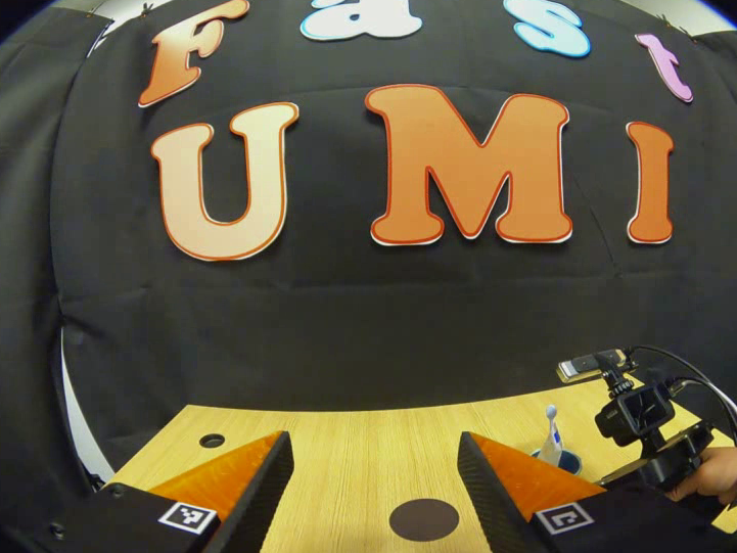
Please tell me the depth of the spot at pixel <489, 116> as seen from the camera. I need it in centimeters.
42.9 cm or so.
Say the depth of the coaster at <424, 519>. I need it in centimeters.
29.6 cm.
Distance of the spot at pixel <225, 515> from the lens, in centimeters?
Estimated at 6.6 cm.
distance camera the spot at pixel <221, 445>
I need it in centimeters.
47.1 cm or so.
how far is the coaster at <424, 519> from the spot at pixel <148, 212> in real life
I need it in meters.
The distance is about 0.685 m.
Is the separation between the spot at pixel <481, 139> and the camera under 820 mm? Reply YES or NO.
YES
